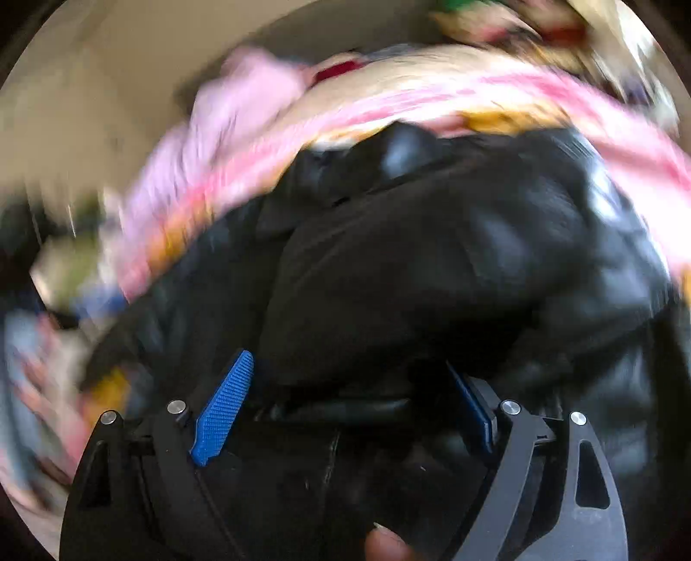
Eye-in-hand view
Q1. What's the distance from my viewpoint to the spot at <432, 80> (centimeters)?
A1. 51.1 cm

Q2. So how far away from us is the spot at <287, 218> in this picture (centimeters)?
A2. 22.9 cm

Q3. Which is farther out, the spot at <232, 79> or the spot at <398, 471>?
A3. The spot at <232, 79>

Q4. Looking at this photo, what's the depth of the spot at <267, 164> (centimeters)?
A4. 42.4 cm

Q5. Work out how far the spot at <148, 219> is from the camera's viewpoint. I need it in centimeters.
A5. 67.4 cm

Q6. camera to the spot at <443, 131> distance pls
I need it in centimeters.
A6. 26.7 cm

